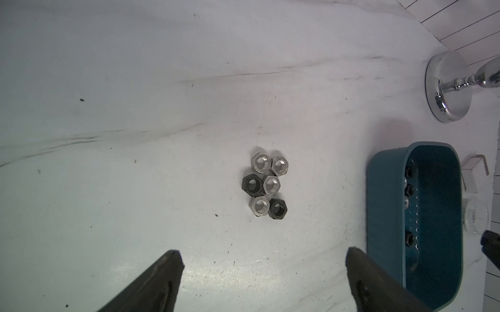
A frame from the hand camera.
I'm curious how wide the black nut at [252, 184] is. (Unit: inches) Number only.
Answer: 1
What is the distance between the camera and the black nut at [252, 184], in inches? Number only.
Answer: 9
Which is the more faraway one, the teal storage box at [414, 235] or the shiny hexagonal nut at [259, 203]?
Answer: teal storage box
